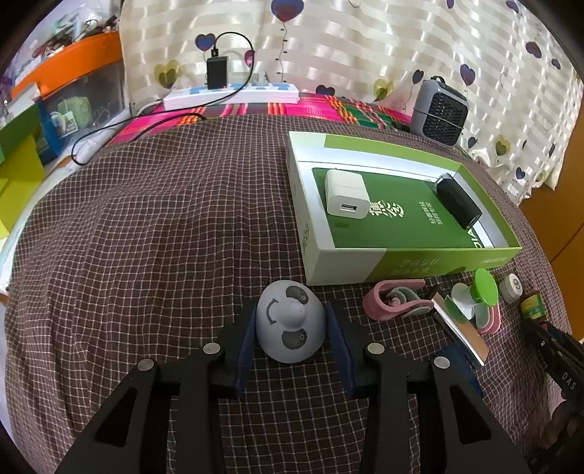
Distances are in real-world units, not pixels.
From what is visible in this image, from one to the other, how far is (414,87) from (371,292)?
0.545 m

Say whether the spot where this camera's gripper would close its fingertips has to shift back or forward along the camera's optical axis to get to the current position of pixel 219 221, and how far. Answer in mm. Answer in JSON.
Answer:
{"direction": "forward", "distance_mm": 25}

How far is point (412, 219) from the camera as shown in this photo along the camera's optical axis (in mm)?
185

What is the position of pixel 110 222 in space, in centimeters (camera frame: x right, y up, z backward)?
(-15.3, 2.1, -14.4)

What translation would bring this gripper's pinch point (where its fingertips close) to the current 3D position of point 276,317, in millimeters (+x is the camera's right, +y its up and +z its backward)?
(-7, 2, 28)

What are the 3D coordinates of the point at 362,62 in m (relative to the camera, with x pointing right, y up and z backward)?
(0.157, 0.408, -0.351)

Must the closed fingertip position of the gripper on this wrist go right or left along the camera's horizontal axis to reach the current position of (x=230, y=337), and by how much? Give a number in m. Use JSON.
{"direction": "left", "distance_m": 0.024}

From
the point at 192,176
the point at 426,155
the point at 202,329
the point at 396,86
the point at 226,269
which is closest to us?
the point at 202,329

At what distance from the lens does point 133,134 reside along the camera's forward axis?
251mm

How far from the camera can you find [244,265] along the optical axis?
5.47 inches

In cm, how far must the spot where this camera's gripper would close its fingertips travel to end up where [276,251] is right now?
3.8

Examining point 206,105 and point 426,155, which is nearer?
point 426,155

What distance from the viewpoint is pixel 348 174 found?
17.9 centimetres

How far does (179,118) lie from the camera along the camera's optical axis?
28.5 centimetres

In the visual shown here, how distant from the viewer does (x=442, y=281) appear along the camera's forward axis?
0.489 ft

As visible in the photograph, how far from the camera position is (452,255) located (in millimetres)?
125

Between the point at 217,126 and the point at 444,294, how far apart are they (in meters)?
0.288

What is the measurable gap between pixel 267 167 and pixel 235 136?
79 millimetres

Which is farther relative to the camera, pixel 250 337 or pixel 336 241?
pixel 336 241

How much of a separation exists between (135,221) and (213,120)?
0.523ft

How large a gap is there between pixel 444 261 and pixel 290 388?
127 mm

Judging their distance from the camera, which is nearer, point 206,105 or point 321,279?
point 321,279

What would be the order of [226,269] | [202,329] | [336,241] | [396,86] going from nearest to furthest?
[202,329]
[226,269]
[336,241]
[396,86]

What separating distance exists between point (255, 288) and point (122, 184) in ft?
0.584

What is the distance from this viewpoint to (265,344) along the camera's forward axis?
102 mm

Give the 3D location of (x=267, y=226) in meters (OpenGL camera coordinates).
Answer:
(-0.017, 0.015, -0.161)

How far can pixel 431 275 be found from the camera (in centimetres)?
14.5
